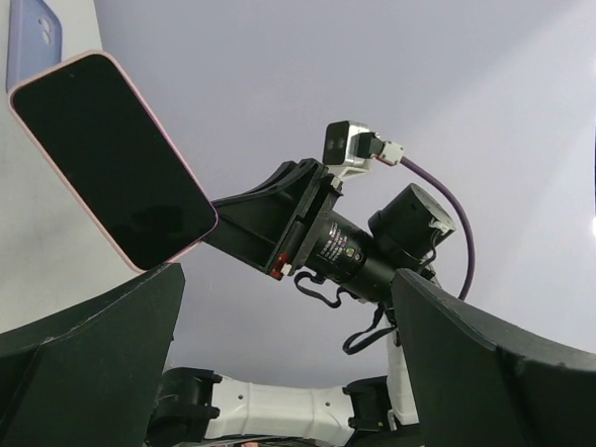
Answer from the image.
Question: Of pixel [12, 129] and pixel [568, 126], which is a longer way from the camera?
Answer: pixel [568, 126]

Question: Looking at this photo, is pixel [131, 298] or pixel [367, 419] farther from where the picture was taken?
Answer: pixel [367, 419]

Question: Give me the direct distance from pixel [12, 129] to pixel [131, 298]. Give it in centimeters. Leave out the unit.
Answer: 41.3

Question: Order pixel [207, 93] and pixel [19, 365] by distance to the camera: which is closest?
Answer: pixel [19, 365]

Question: Along the viewing direction, how far away is pixel [584, 197]? Give it in centimeters. Leave out the unit.
Answer: 82.0

Question: Using depth, how far is pixel [568, 126] from pixel [207, 93]? Give it in centimeters. Leave out the unit.
Answer: 70.8

Question: I want to know how far pixel [584, 197] is from pixel [19, 365]. Give it in centimeters. Leave out the unit.
Answer: 99.5

